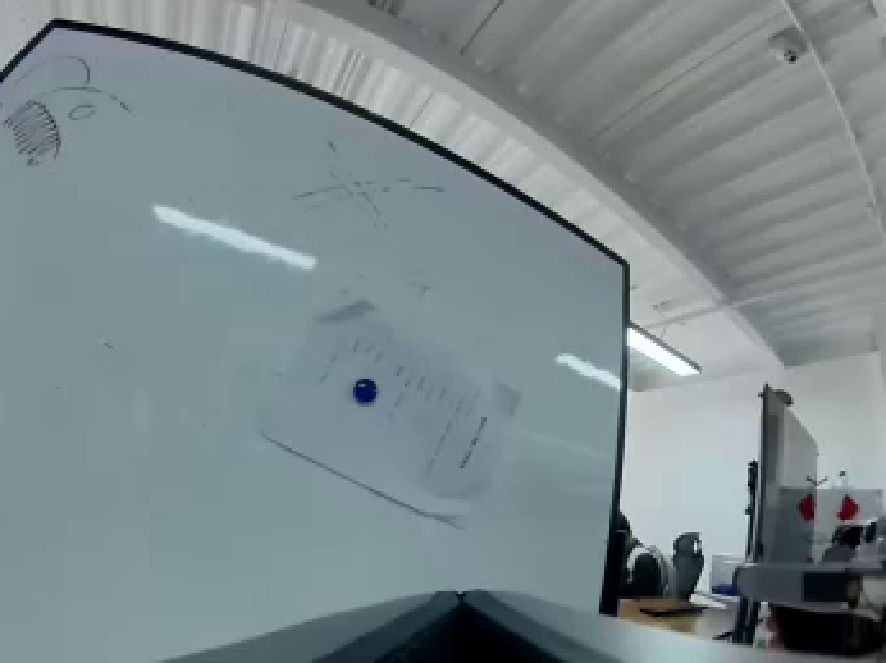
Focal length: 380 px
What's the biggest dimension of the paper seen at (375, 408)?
About 309 mm.
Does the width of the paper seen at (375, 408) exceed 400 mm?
No.
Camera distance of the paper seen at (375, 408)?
I'd say 484 mm.
